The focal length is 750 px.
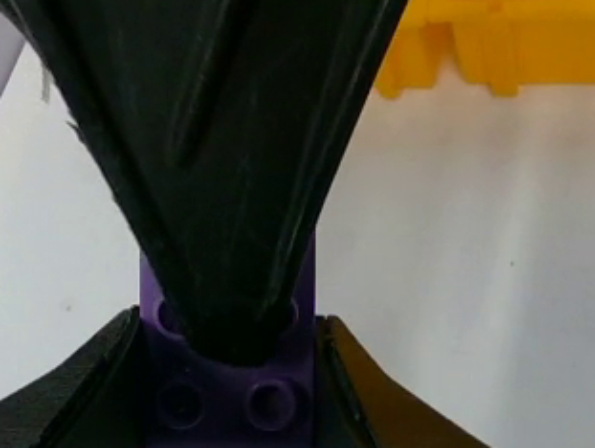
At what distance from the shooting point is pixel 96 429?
0.096 m

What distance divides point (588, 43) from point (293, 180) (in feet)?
1.061

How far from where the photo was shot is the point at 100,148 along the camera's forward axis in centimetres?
10.9

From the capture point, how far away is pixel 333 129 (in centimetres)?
11.5

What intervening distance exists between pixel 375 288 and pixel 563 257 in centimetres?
10.0

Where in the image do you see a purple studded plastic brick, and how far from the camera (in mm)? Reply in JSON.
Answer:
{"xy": [224, 408], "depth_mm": 130}

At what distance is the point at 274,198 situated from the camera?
11.7 cm

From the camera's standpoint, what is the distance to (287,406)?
0.423ft

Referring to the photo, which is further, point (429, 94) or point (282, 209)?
point (429, 94)

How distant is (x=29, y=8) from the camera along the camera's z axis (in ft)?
0.331

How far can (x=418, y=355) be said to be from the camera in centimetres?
40.1

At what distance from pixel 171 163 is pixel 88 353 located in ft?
0.108

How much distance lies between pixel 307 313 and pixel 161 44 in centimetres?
5.2

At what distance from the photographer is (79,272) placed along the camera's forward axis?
0.498 meters

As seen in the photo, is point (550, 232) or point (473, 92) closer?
point (550, 232)

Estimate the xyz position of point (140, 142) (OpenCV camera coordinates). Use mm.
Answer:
(-24, -12, 112)

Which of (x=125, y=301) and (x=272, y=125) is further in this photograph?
(x=125, y=301)

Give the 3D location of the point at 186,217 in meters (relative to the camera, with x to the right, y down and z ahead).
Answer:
(-0.017, -0.001, 0.115)
